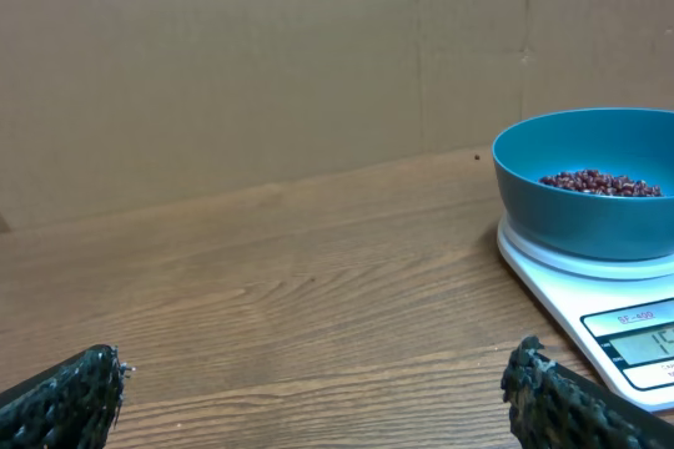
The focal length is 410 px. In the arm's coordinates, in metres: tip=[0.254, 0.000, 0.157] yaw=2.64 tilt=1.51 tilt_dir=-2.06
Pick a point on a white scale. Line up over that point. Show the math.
White scale: pixel (633, 309)
Where the gripper would land: below the image
Error right in the image ≈ 0.192 m
Error up in the image ≈ 0.142 m
Image right, in the arm's axes = (cos(yaw), sin(yaw)) = (cos(2.64), sin(2.64)) = (-0.877, 0.481)
Image up, in the arm's axes = (-sin(yaw), cos(yaw)) = (-0.481, -0.877)
Move = error right × image right + error up × image up = 0.192 × (-0.877, 0.481) + 0.142 × (-0.481, -0.877) = (-0.237, -0.032) m
Goal = tip + move = (0.254, 0.000) + (-0.237, -0.032) = (0.017, -0.032) m
Distance to move = √((-0.237)² + (-0.032)²) = 0.239 m
Lined up before moving (within 0.02 m)? 0.239 ≥ 0.02, so no
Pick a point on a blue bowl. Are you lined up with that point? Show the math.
Blue bowl: pixel (652, 145)
Where the gripper would land: below the image
Error right in the image ≈ 0.276 m
Error up in the image ≈ 0.270 m
Image right, in the arm's axes = (cos(yaw), sin(yaw)) = (cos(2.64), sin(2.64)) = (-0.877, 0.481)
Image up, in the arm's axes = (-sin(yaw), cos(yaw)) = (-0.481, -0.877)
Move = error right × image right + error up × image up = 0.276 × (-0.877, 0.481) + 0.270 × (-0.481, -0.877) = (-0.372, -0.104) m
Goal = tip + move = (0.254, 0.000) + (-0.372, -0.104) = (-0.118, -0.104) m
Distance to move = √((-0.372)² + (-0.104)²) = 0.386 m
Lined up (within 0.02 m)? 0.386 ≥ 0.02, so no
